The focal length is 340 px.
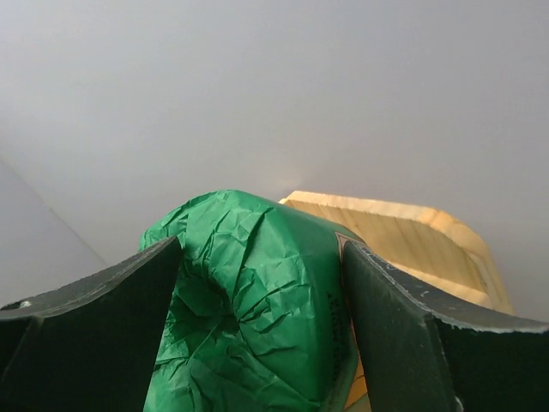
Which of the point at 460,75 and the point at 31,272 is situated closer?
the point at 460,75

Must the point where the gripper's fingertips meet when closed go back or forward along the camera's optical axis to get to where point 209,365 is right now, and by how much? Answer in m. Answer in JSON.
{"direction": "back", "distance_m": 0.026}

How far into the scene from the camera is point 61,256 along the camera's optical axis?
1.538ft

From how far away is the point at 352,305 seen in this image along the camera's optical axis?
5.21 inches

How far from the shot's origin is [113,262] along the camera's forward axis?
0.501 meters

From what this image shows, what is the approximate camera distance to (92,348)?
0.264ft

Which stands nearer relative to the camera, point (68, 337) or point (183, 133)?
point (68, 337)

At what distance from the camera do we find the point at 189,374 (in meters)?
0.126

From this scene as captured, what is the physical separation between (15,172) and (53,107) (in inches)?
5.26

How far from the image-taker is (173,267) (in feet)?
0.464

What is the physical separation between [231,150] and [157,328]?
0.259m

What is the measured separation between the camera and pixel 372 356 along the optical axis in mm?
108

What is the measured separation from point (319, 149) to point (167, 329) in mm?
243

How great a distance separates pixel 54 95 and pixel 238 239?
0.357m

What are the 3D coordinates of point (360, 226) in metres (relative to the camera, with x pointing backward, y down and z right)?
(-0.275, 0.015, 0.072)

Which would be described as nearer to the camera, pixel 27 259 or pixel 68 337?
pixel 68 337

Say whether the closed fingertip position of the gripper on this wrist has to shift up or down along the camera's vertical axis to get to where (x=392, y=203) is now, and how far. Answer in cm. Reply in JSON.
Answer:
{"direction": "up", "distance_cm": 2.1}

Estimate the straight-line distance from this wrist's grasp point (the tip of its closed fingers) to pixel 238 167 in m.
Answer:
0.232

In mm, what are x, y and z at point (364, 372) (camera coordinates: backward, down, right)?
(-118, 58, 32)

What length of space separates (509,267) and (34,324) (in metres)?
0.428

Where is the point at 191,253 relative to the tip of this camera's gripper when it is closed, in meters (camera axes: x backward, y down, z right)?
(0.009, 0.001, -0.028)

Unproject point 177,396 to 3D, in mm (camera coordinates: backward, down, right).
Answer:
(-123, 70, -35)

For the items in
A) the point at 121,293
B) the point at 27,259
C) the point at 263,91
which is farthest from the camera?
the point at 27,259

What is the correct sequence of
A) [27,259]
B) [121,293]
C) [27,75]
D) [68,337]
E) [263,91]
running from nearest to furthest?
1. [68,337]
2. [121,293]
3. [263,91]
4. [27,75]
5. [27,259]

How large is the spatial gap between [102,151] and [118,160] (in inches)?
0.84

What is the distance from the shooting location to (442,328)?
0.211ft

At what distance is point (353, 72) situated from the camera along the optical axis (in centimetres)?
29.3
